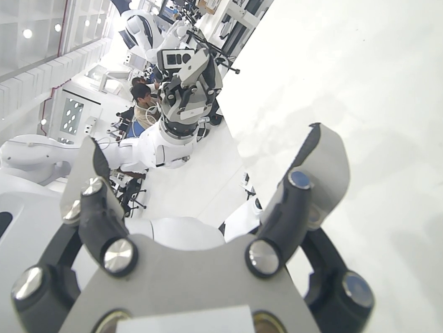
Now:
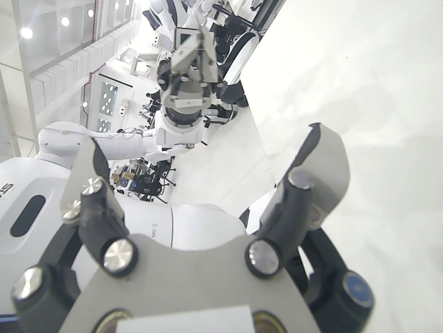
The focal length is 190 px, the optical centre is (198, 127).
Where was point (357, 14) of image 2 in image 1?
[312, 45]
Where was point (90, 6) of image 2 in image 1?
[58, 20]
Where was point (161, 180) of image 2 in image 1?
[130, 203]
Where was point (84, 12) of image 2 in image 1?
[50, 26]
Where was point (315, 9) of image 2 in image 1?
[278, 39]
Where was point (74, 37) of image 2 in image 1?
[36, 51]
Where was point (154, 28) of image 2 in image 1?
[129, 47]
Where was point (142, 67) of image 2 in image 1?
[112, 84]
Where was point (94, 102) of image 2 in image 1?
[55, 119]
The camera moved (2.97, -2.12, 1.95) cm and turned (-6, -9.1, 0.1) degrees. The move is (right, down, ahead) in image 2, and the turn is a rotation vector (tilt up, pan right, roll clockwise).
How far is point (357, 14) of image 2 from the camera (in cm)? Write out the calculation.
In image 1: (312, 45)
Lens distortion: small
Without the rotation = (312, 45) rotated by (6, 9.1, -0.1) degrees = (366, 8)
Shift in x = 366 - 357 = 9 px, too small to triangulate
Depth: about 27.3 cm
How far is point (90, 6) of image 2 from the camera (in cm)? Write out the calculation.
In image 1: (58, 20)
Lens distortion: small
Without the rotation = (58, 20) rotated by (6, 9.1, -0.1) degrees = (93, 5)
Shift in x = 93 - 90 = 3 px, too small to triangulate
Depth: about 484.8 cm
